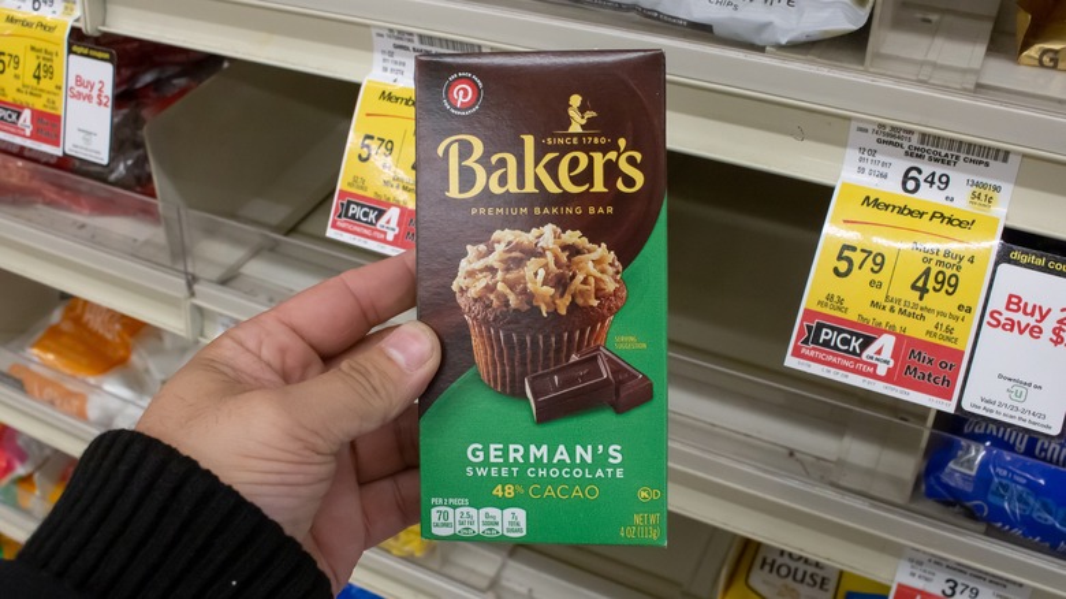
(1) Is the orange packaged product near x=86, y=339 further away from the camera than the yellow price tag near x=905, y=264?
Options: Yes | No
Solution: Yes
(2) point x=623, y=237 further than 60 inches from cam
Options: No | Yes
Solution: No
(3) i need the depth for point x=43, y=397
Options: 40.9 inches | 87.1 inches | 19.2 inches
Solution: 40.9 inches
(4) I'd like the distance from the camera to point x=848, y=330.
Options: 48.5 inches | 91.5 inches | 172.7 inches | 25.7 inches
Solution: 25.7 inches
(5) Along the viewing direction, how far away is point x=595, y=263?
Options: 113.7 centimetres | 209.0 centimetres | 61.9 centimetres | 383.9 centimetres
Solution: 61.9 centimetres
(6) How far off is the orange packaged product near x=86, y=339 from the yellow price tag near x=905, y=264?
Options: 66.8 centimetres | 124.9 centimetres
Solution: 66.8 centimetres
